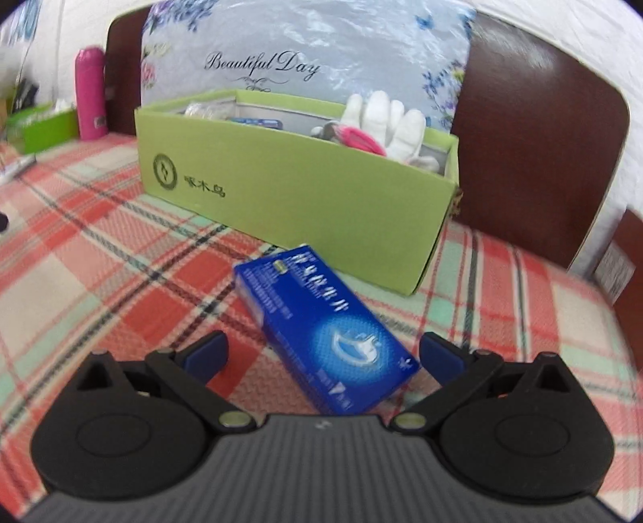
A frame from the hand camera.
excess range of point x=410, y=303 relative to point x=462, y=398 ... 13.7 cm
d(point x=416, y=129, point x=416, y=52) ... 9.3 cm
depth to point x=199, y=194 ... 23.1 cm
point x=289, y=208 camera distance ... 20.0 cm
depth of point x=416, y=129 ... 25.3 cm
